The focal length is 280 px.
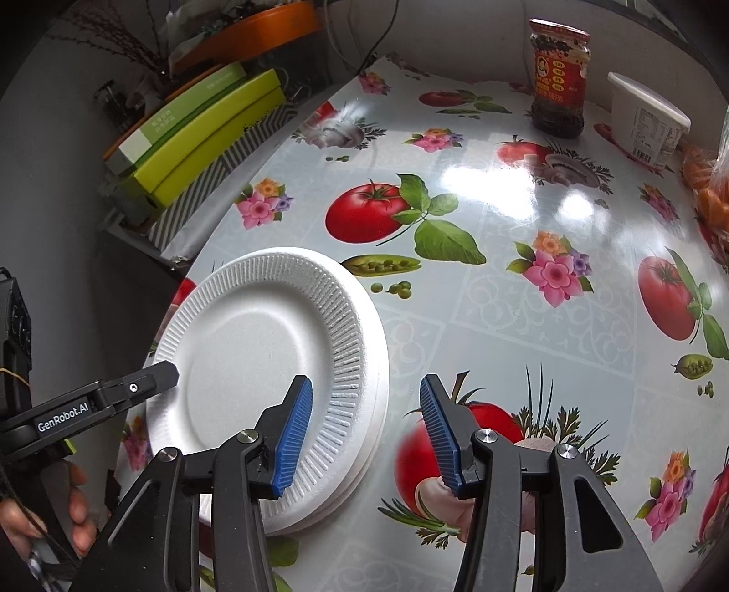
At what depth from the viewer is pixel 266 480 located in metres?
0.063

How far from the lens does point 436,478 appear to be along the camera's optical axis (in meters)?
0.113

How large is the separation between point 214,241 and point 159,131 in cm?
22.7

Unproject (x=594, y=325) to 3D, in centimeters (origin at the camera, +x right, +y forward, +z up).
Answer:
(13.2, 12.0, -0.9)

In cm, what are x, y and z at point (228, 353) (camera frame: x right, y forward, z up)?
(-8.7, 16.4, -2.8)

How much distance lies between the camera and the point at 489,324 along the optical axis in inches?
5.56

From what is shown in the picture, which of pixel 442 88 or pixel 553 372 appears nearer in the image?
pixel 553 372

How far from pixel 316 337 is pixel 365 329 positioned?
1.21 inches

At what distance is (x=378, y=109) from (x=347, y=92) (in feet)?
0.156

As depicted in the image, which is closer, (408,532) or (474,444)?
(474,444)

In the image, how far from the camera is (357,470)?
11.2cm

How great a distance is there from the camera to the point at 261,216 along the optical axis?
0.234 m

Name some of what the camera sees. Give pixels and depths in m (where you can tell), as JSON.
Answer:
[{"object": "glossy tomato-and-flower oilcloth", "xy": [523, 296], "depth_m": 0.142}, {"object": "sauce jar", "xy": [558, 77]}]

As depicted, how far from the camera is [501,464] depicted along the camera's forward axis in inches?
2.37

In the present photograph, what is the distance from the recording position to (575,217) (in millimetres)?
155

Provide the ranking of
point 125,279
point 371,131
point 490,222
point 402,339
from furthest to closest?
point 125,279 → point 371,131 → point 490,222 → point 402,339

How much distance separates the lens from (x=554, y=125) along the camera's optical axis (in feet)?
0.643

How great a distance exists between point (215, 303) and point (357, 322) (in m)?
0.113
